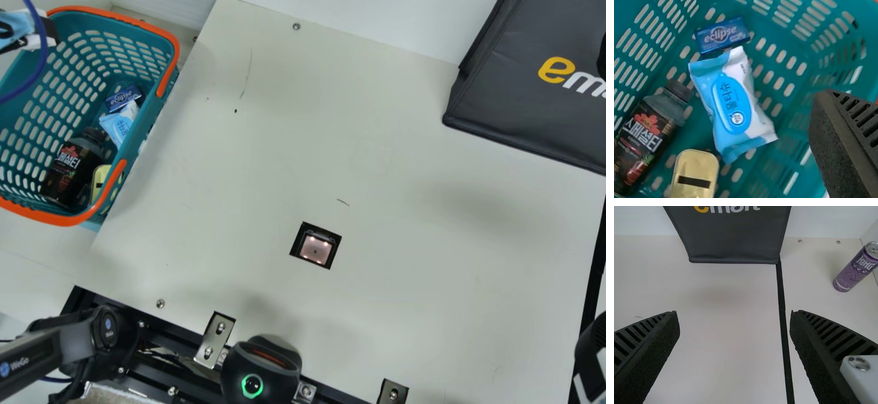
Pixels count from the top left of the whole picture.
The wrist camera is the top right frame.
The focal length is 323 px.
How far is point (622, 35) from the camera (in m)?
0.345
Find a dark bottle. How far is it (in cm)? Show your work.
Pixel: (641, 138)
Endpoints: (624, 123), (662, 149)
Apparent size = √((662 − 624)² + (149 − 123)²) = 46 px
Actual size ≈ 5.9 cm
Depth = focal length × actual size / apparent size = 323 × 5.9 / 46 = 41.4 cm
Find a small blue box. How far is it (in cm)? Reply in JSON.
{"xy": [722, 34], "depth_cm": 47.0}
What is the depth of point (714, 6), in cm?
49.0
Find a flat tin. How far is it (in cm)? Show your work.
Pixel: (692, 189)
Endpoints: (669, 186), (714, 194)
Apparent size = √((714 − 669)² + (194 − 186)²) = 46 px
Actual size ≈ 5.9 cm
Depth = focal length × actual size / apparent size = 323 × 5.9 / 46 = 41.4 cm
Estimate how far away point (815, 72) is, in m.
0.458
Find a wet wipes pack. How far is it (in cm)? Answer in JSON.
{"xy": [734, 101], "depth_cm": 42.0}
